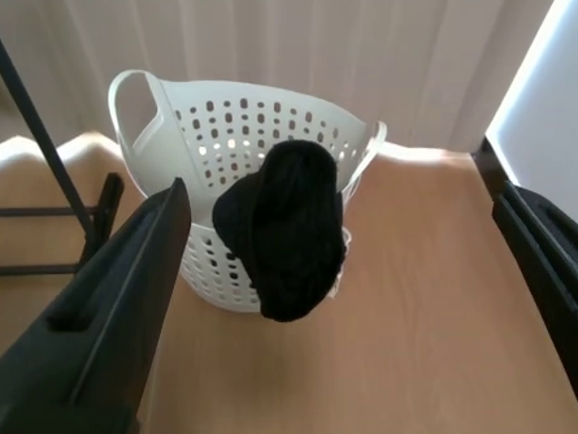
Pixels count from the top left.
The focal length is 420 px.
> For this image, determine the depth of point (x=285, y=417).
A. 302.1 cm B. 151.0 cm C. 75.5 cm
C
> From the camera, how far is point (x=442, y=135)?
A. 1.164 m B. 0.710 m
A
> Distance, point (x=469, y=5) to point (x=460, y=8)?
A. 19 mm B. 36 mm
A
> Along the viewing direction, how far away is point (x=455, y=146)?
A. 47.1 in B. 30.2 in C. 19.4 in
A
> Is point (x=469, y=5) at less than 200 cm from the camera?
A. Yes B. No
A
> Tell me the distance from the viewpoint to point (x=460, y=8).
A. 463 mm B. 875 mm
B
